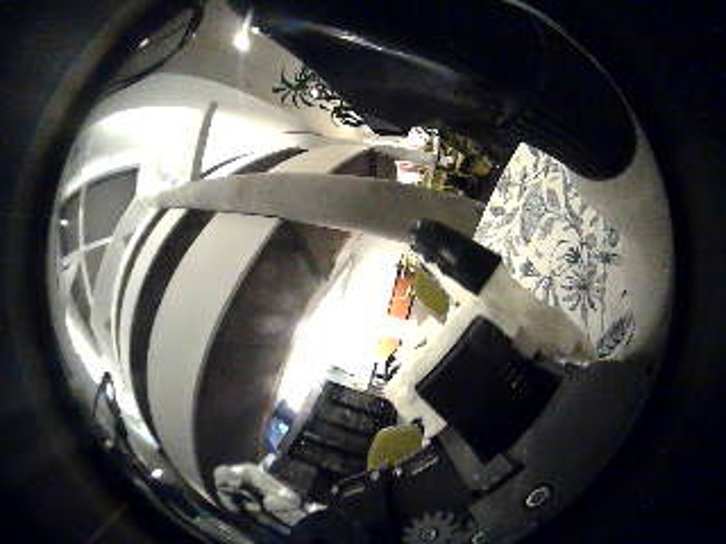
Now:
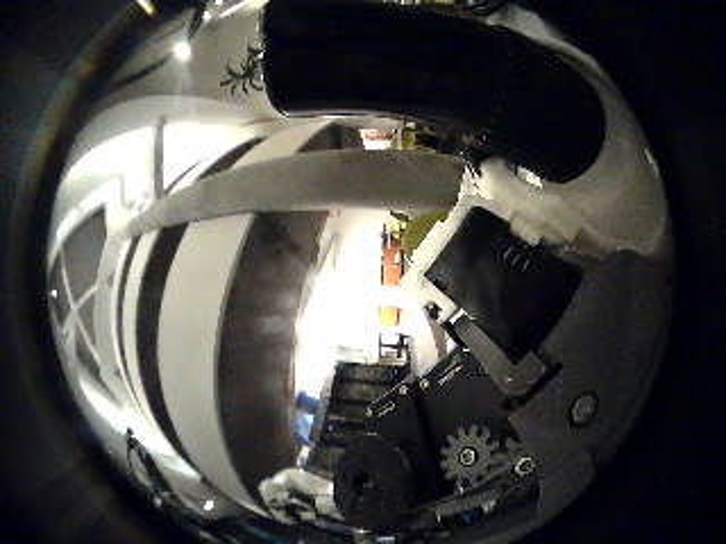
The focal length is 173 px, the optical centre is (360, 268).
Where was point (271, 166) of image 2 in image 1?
[305, 180]
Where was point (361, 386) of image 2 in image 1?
[344, 410]
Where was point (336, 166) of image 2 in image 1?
[367, 194]
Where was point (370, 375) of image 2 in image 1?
[357, 402]
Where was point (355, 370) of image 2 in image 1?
[341, 393]
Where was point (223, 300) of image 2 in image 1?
[230, 294]
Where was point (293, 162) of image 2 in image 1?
[328, 181]
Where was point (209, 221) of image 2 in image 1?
[237, 215]
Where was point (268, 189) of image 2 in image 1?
[299, 200]
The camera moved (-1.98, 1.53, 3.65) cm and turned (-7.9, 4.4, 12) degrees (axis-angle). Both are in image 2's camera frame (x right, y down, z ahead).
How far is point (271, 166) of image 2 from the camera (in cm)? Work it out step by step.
Match in image 1: (305, 180)
Lens distortion: too large to triangulate
Estimated depth ≈ 147.0 cm
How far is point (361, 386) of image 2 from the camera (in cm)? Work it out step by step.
Match in image 1: (344, 410)
Lens distortion: too large to triangulate
Estimated depth ≈ 346.6 cm
